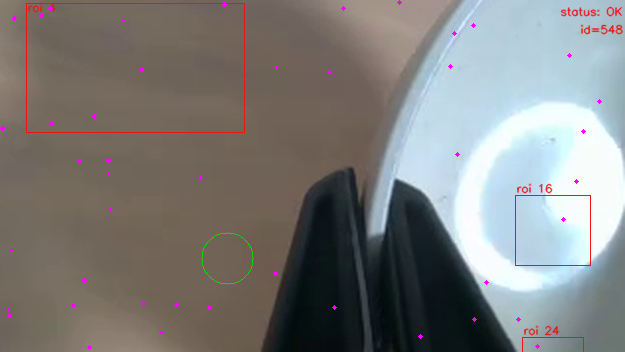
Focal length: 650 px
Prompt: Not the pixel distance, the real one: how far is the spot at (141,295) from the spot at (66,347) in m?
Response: I'd say 0.023 metres.

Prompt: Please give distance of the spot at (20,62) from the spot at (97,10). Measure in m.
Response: It's about 0.033 metres.

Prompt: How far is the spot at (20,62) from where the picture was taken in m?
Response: I'd estimate 0.182 metres.

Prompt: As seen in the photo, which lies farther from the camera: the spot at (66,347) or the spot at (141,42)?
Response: The spot at (141,42) is the farther one.

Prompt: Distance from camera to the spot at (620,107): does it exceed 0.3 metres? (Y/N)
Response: N

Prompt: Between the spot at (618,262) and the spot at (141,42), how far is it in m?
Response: Just about 0.155 metres.

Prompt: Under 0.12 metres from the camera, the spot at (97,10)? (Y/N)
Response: N

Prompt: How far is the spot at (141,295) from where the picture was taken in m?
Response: The spot at (141,295) sits about 0.167 metres away.

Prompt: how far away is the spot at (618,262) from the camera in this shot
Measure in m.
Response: About 0.172 metres.

